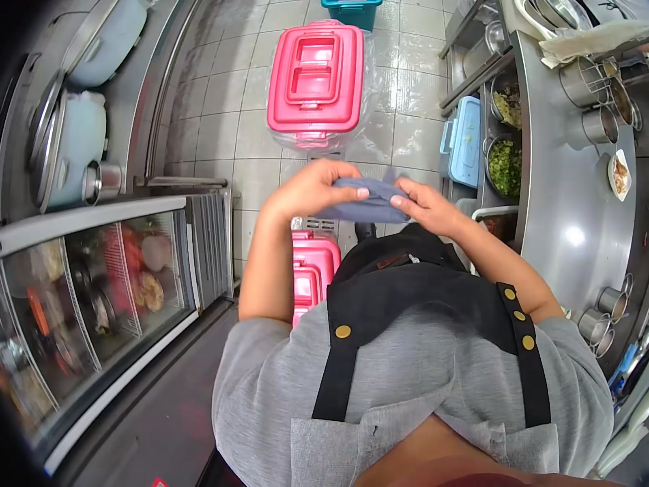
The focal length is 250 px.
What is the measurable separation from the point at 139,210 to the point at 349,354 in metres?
0.854

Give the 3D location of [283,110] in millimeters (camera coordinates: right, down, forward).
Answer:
(-145, -428, 725)

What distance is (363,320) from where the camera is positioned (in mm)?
244

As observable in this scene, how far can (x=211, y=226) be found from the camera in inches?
43.64

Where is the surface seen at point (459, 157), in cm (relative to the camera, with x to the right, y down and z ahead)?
(50.7, -33.5, 81.3)

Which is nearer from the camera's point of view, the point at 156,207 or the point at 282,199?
the point at 282,199

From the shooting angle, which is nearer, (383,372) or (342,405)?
(342,405)

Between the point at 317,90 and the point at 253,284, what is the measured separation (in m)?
0.632

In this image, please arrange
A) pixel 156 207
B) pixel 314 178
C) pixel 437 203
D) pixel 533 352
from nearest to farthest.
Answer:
1. pixel 533 352
2. pixel 314 178
3. pixel 437 203
4. pixel 156 207

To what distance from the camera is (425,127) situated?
3.840 feet

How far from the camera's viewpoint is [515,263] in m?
0.297

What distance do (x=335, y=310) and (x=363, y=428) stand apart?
141 mm

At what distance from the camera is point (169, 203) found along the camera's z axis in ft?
2.753

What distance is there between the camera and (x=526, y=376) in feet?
0.454

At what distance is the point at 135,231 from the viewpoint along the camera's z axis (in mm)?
854

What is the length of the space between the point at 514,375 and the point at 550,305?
21.4 centimetres

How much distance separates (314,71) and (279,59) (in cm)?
16.4

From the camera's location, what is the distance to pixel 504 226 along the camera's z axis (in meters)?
0.744

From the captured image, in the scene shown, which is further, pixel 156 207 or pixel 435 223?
pixel 156 207

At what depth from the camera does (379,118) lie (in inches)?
47.66

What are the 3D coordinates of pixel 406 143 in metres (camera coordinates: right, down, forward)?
(0.428, -0.538, 1.209)

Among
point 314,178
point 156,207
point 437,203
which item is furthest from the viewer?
point 156,207

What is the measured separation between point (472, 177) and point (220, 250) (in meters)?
1.201
